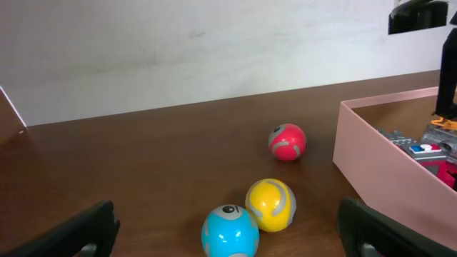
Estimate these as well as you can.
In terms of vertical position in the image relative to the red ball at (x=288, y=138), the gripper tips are further down.
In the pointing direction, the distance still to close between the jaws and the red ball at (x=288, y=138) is 24 centimetres.
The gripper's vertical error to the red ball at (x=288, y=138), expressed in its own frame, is 9 centimetres down.
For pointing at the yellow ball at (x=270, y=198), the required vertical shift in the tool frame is down.
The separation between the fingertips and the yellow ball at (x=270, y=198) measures 16 centimetres.
